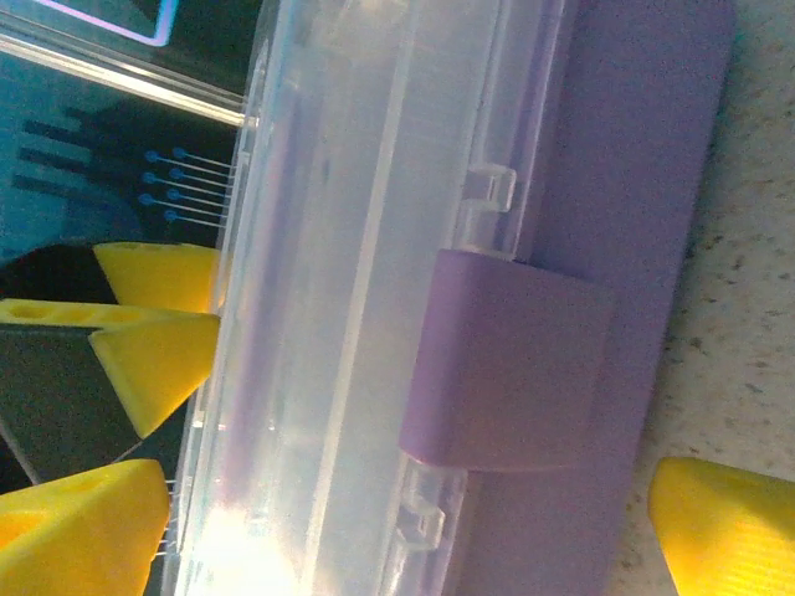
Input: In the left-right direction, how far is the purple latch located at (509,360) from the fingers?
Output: 0.9 inches to the right
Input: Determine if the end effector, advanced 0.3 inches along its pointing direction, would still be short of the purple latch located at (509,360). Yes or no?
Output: yes
